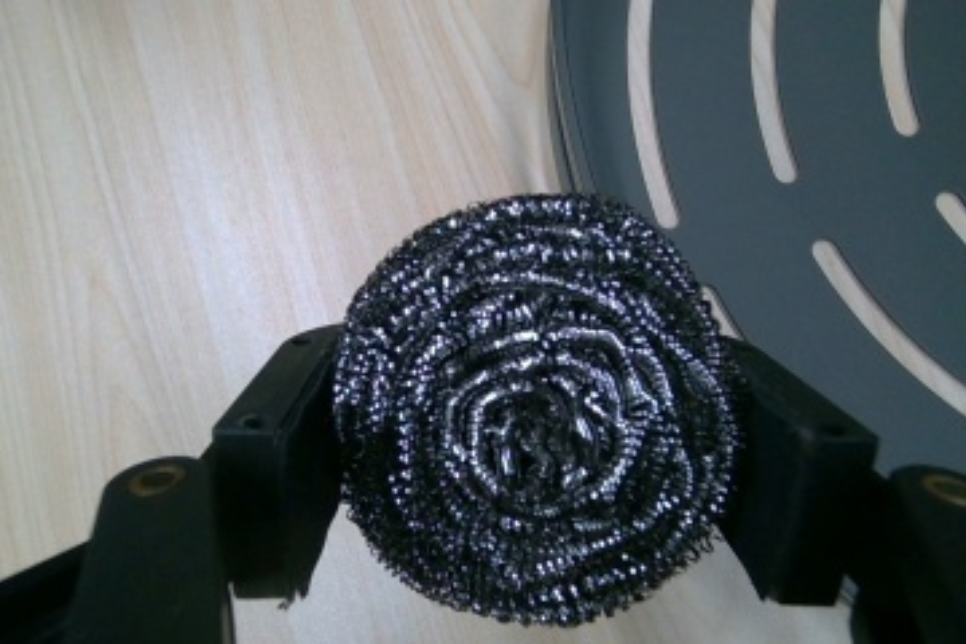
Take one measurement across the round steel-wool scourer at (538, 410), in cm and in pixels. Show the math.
True size: about 4.7 cm
Opposite edges: (336, 410), (731, 410)
Size in pixels = 731 - 336 = 395 px
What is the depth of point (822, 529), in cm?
6.7
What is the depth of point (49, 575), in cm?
6.1
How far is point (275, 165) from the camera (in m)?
0.206
